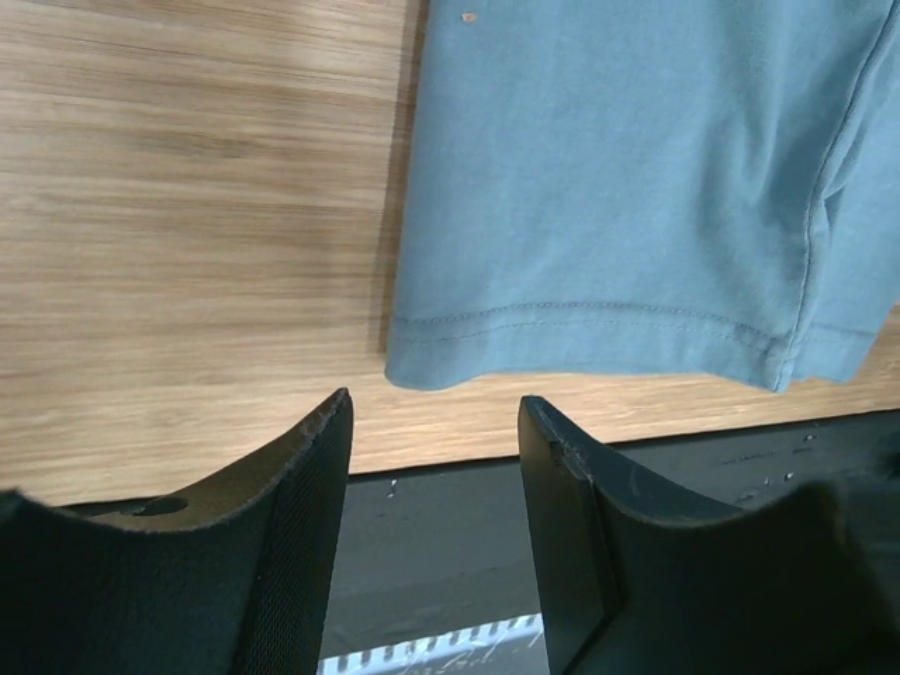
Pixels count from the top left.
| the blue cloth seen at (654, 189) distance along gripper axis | 0.074 metres. |
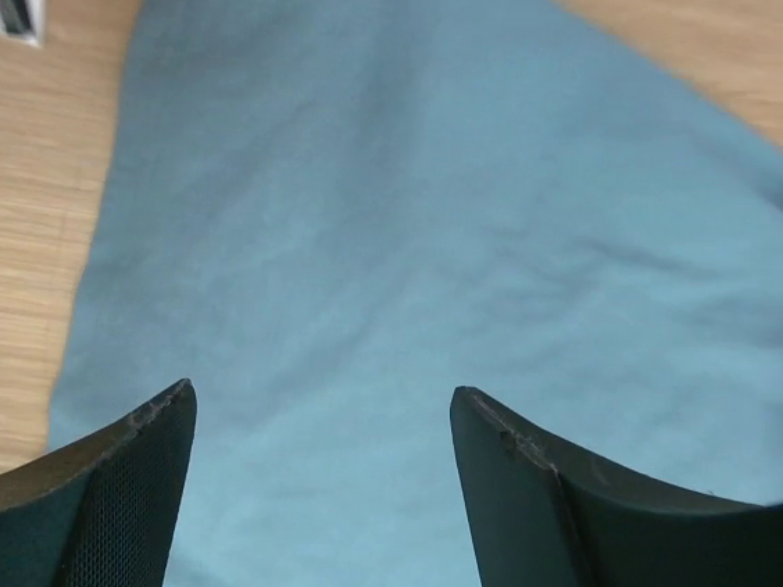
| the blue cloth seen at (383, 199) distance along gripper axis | 0.154 metres. |
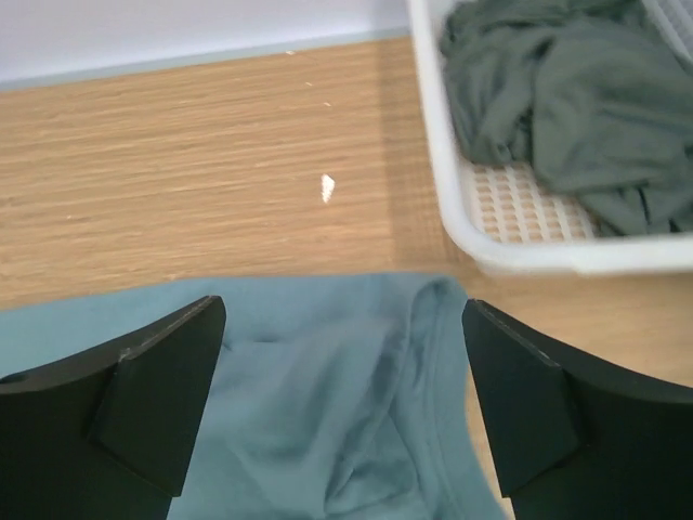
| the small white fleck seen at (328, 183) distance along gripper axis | 0.210 metres. |
